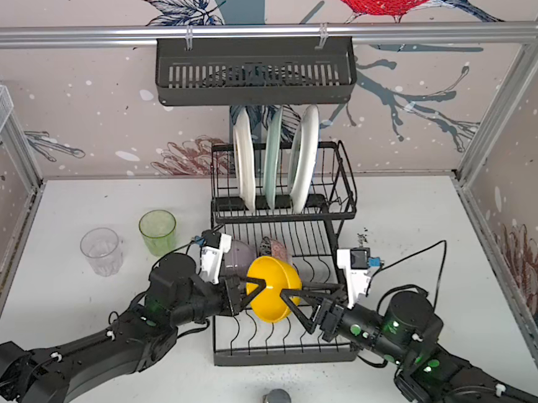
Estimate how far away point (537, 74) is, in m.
0.993
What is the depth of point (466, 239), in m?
1.100
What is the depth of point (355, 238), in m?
1.105
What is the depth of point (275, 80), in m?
1.077
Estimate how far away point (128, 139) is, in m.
1.186
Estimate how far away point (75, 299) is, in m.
0.999
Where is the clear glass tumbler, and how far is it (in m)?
(101, 246), 1.049 m
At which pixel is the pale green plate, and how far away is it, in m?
(273, 145), 0.777 m
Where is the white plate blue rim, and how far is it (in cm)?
(304, 163), 77.0 cm
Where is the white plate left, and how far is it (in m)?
(241, 134), 0.787 m
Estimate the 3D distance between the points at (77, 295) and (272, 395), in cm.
49.4
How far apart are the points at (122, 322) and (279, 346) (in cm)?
38.0
